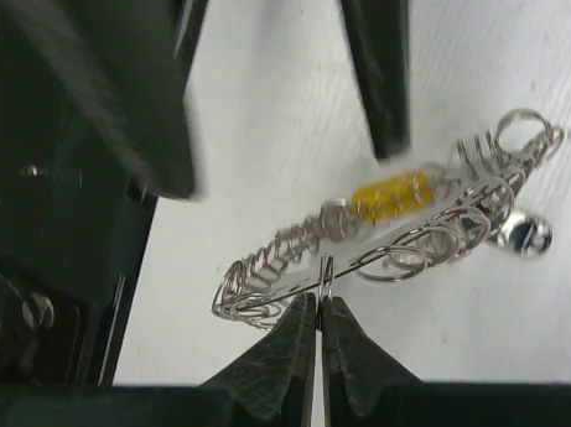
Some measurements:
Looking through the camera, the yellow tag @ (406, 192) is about 0.277 metres away.
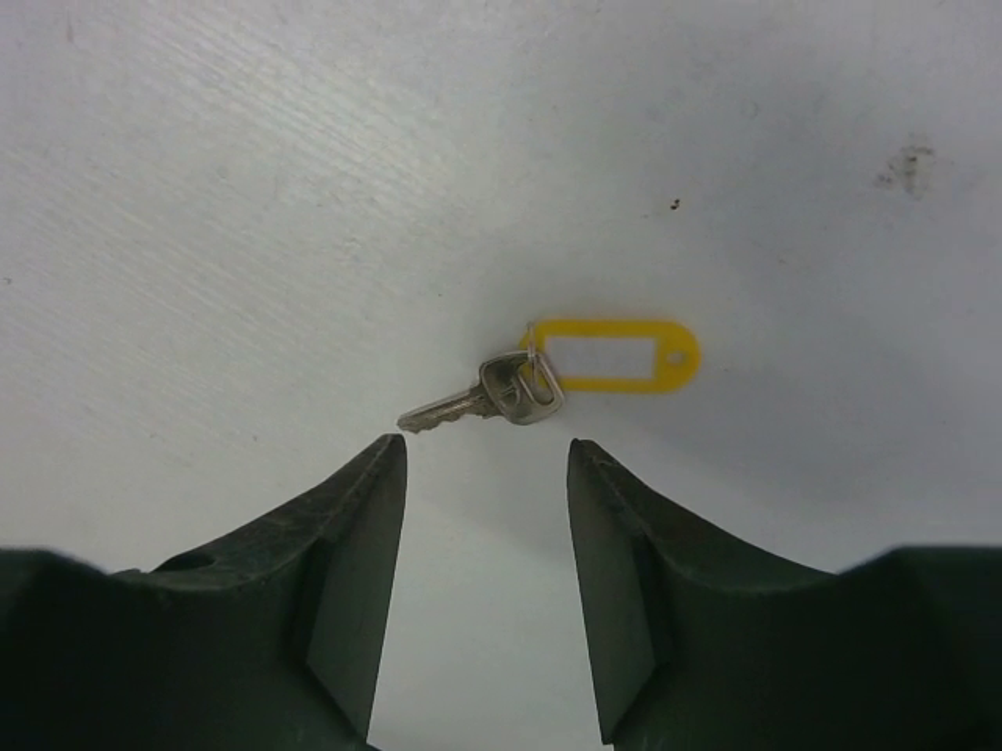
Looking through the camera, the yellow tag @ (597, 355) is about 0.171 metres away.
